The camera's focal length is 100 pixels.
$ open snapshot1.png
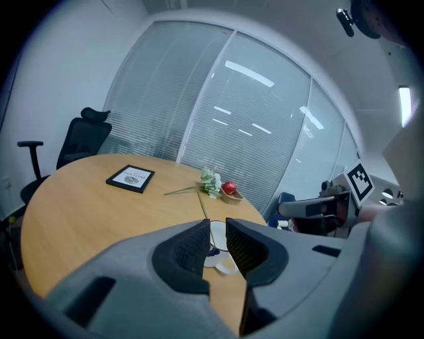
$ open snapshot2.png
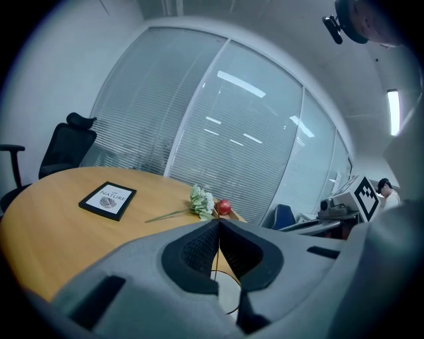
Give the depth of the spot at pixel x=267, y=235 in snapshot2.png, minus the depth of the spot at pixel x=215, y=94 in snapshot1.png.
-691 mm
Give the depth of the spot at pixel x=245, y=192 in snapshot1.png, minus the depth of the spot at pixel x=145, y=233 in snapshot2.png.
774 mm
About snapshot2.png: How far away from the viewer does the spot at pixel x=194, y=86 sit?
699 mm
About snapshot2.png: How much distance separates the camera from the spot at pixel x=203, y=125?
766 mm
